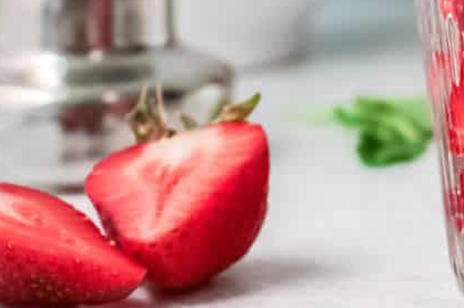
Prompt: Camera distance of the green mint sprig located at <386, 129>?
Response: about 81.6 centimetres

